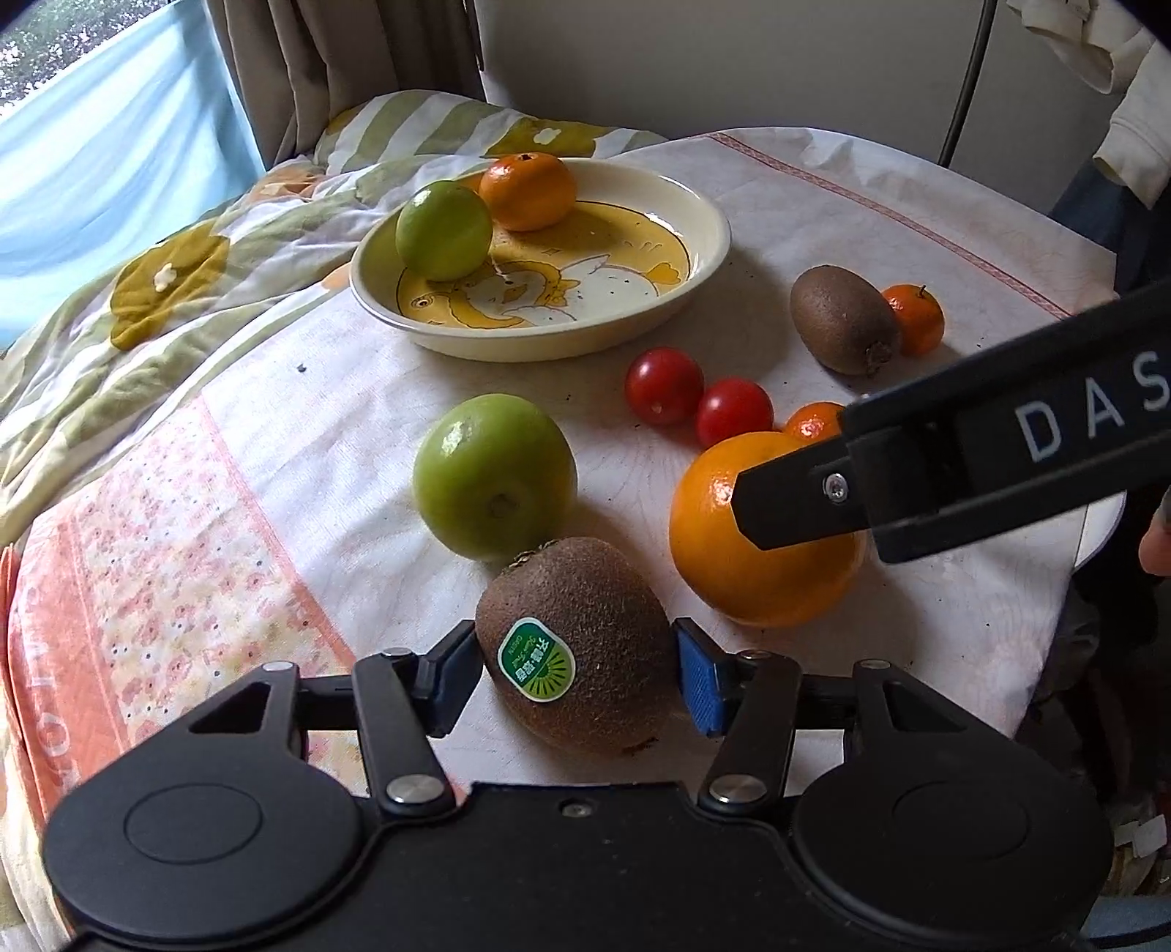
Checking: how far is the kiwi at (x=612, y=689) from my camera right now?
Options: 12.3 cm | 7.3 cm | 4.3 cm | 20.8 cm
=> 12.3 cm
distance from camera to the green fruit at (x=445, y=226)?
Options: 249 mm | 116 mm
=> 249 mm
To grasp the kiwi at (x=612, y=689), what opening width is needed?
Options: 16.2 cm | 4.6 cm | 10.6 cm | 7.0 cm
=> 4.6 cm
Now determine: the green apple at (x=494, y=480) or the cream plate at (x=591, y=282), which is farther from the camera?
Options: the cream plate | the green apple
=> the cream plate
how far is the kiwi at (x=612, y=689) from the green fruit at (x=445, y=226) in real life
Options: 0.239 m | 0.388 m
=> 0.239 m
